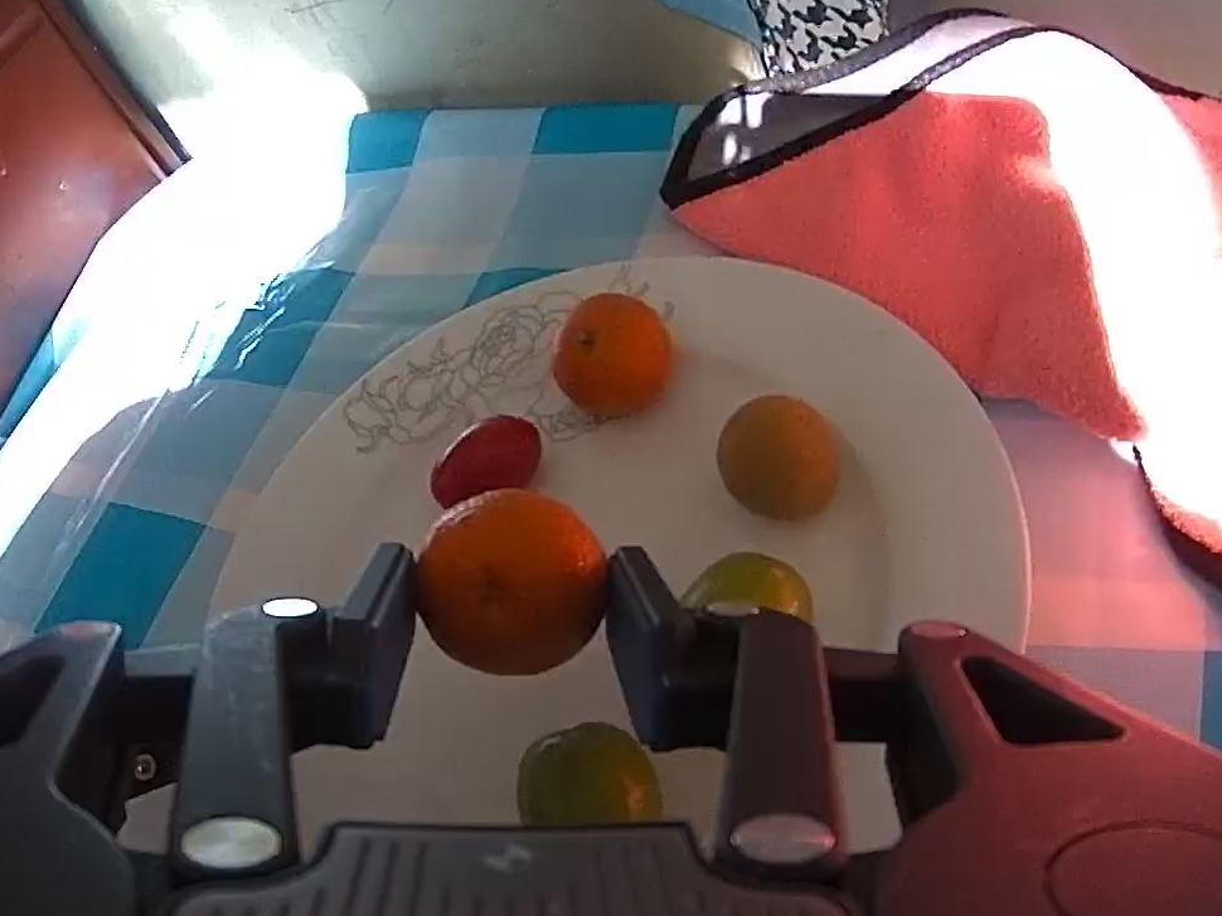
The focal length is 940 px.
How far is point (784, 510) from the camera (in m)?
0.198
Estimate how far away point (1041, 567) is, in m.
0.176
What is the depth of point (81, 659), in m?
0.079
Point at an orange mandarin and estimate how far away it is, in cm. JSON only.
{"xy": [513, 578], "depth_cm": 13.3}
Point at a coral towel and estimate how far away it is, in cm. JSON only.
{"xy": [1023, 257], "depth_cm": 20.8}
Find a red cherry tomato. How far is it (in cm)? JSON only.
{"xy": [488, 459], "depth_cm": 23.7}
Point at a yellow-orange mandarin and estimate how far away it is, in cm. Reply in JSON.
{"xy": [777, 455], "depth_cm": 19.6}
